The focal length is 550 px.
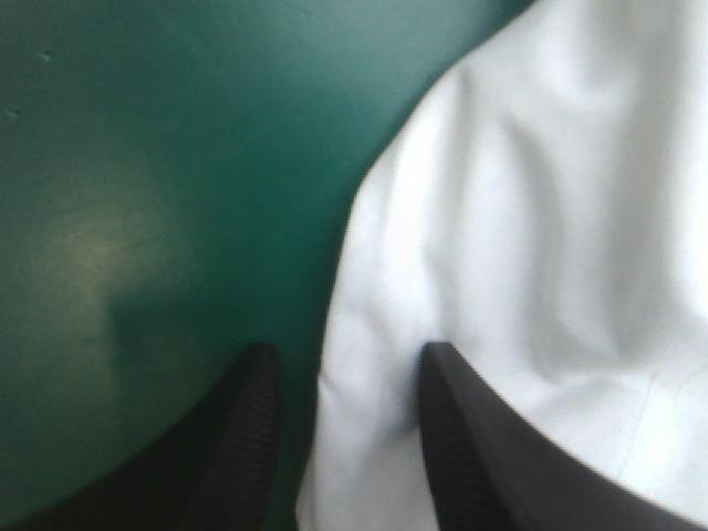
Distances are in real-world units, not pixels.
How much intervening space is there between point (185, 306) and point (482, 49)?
0.256ft

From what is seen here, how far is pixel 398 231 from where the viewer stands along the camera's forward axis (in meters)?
0.109

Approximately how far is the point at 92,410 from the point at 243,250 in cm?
4.9

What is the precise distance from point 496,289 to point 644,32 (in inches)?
2.16

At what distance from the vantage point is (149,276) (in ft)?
0.365

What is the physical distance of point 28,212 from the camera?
10.5 cm

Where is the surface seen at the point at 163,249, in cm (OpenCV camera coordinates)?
(-3.7, 0.2, 11.0)

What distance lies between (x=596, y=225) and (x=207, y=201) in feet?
0.251

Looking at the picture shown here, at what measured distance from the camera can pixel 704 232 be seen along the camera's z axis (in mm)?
104

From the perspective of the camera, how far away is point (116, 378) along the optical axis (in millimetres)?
117

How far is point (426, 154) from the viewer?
0.108 metres

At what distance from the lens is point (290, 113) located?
105mm

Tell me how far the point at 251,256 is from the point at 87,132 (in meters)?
0.038

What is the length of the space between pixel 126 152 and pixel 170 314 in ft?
0.112

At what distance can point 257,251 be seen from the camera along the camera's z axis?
112 millimetres

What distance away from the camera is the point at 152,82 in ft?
0.335

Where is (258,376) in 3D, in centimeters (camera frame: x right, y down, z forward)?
(-1.6, 2.5, 9.9)

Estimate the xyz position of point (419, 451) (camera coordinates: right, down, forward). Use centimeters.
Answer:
(1.6, 4.8, 12.2)
